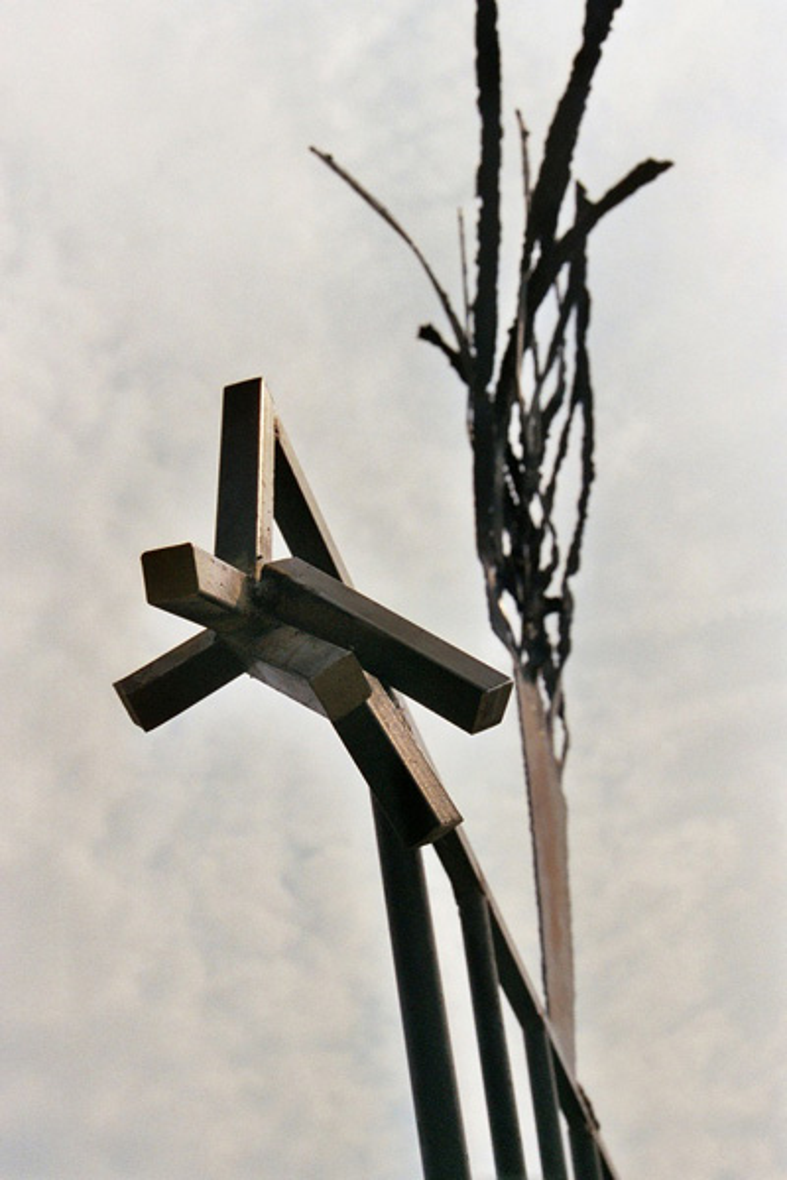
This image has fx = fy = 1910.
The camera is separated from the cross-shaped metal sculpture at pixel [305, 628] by 181 centimeters.
